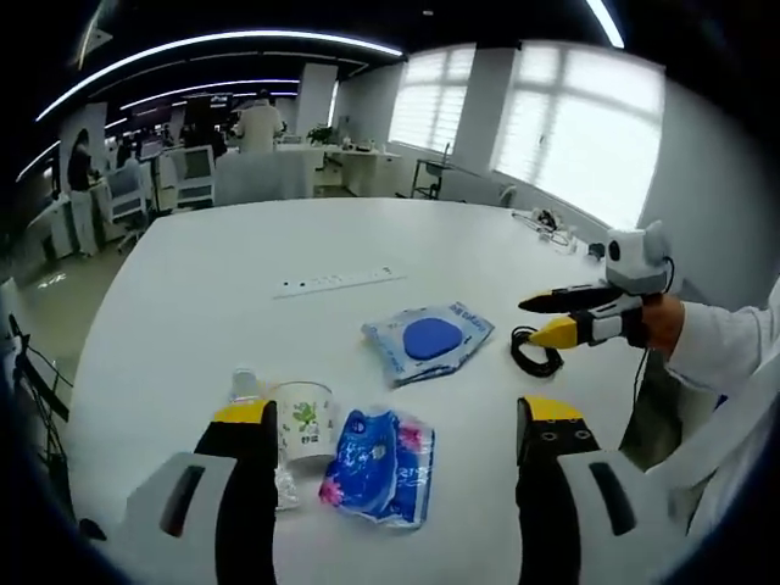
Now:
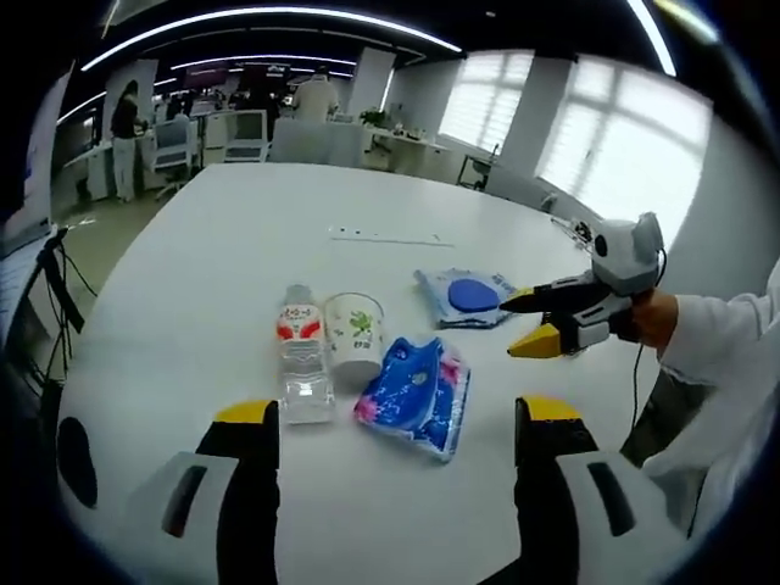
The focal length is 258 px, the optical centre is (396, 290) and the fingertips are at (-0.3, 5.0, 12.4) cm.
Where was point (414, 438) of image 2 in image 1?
[379, 519]
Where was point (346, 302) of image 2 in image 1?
[290, 393]
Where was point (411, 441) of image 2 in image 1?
[376, 522]
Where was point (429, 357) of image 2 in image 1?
[385, 429]
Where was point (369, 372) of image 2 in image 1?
[324, 460]
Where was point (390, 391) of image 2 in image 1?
[351, 469]
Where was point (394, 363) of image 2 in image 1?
[351, 439]
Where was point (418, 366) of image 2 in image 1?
[376, 438]
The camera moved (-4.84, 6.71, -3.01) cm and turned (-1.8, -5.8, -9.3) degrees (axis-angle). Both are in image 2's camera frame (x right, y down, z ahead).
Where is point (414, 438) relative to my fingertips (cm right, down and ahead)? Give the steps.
Same point in image 1: (379, 519)
Lens distortion: too large to triangulate
Depth by eye ≈ 20.7 cm
Right of the camera ≈ 1.6 cm
Down from the camera ≈ 13.5 cm
Offset = (right, down, depth) - fingertips = (1.6, 13.5, 20.7) - (-0.3, 5.0, 12.4) = (1.9, 8.5, 8.3) cm
Between the fingers? no
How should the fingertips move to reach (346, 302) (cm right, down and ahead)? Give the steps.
Same point in image 1: (290, 393)
Lens distortion: too large to triangulate
Depth by eye ≈ 27.3 cm
Right of the camera ≈ -5.4 cm
Down from the camera ≈ 1.4 cm
Offset = (right, down, depth) - fingertips = (-5.4, 1.4, 27.3) - (-0.3, 5.0, 12.4) = (-5.1, -3.6, 14.9) cm
Between the fingers? no
